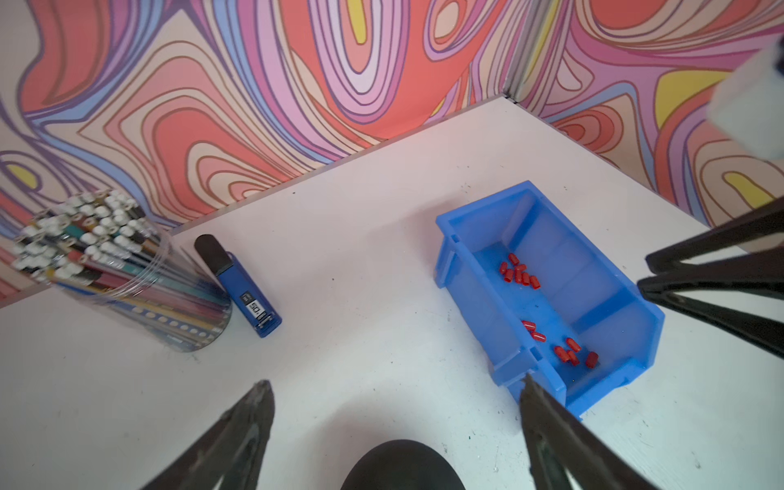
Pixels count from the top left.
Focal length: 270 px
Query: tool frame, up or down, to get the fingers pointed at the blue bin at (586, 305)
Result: You'd move down.
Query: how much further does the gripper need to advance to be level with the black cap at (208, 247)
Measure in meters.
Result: Close to 0.262 meters.
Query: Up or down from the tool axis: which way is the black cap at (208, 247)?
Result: It's down in the gripper's frame.
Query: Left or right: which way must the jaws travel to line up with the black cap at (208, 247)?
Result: left
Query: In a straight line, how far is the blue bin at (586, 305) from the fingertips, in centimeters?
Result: About 35.3 centimeters straight-line.
